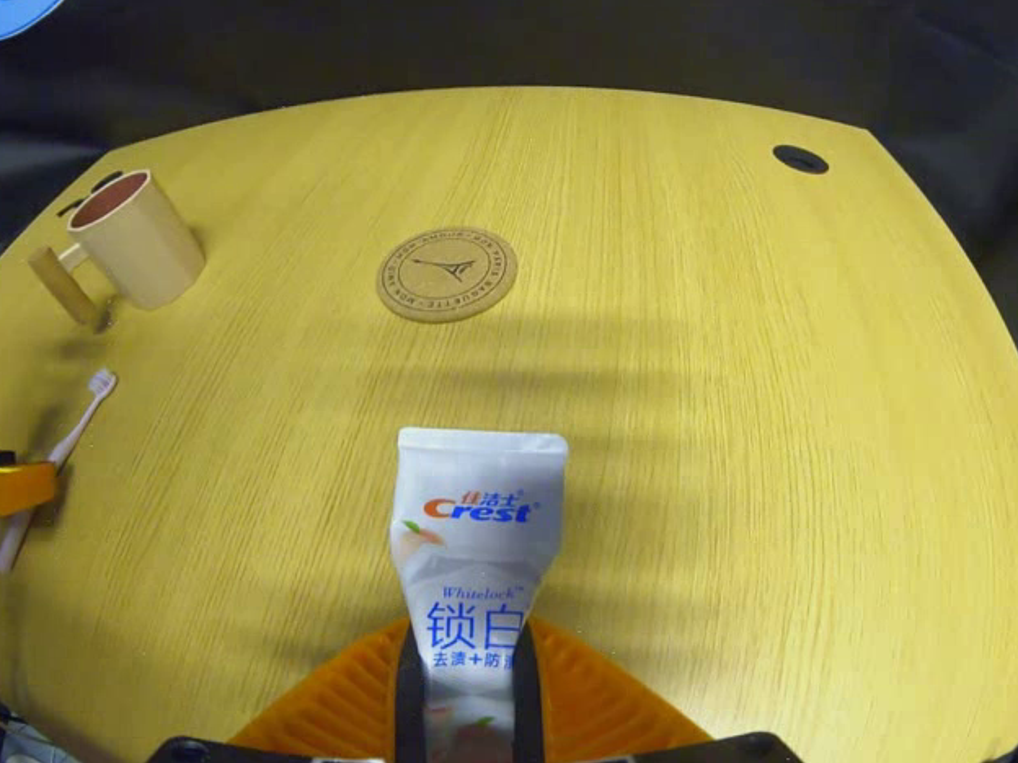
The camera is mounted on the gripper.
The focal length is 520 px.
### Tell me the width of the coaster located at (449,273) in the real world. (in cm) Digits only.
9.5

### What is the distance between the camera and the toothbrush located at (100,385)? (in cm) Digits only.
33.8

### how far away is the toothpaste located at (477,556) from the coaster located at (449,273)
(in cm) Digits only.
25.2

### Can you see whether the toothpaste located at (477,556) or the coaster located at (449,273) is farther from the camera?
coaster

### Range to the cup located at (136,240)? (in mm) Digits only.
329

